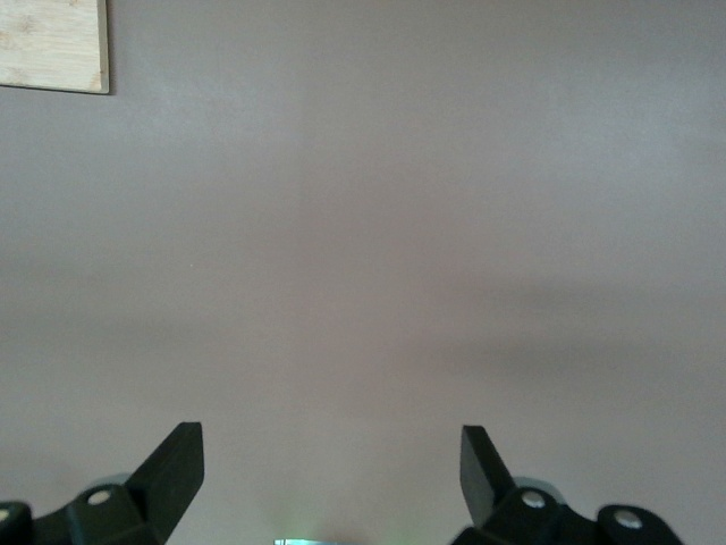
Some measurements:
What is the true 3D distance from the cutting board near (55, 44) to the spot at pixel (419, 262)?
1) 285.7 centimeters 2) 50.0 centimeters 3) 159.8 centimeters 4) 89.4 centimeters
2
Please verify whether the lens is less than 20 centimeters from the spot at pixel (214, 103).
1) Yes 2) No
2
From the camera, how far is the spot at pixel (342, 112)?
1) 52.7 centimeters 2) 28.8 centimeters 3) 15.7 centimeters 4) 96.5 centimeters
1
Tell me the distance from the viewpoint to the spot at pixel (521, 152).
1) 89.7 centimeters 2) 53.6 centimeters 3) 32.0 centimeters 4) 19.1 centimeters
2
At what distance from the camera does the cutting board near (55, 44) appear?
1) 25.6 centimeters 2) 50.4 centimeters 3) 35.9 centimeters 4) 18.2 centimeters
2
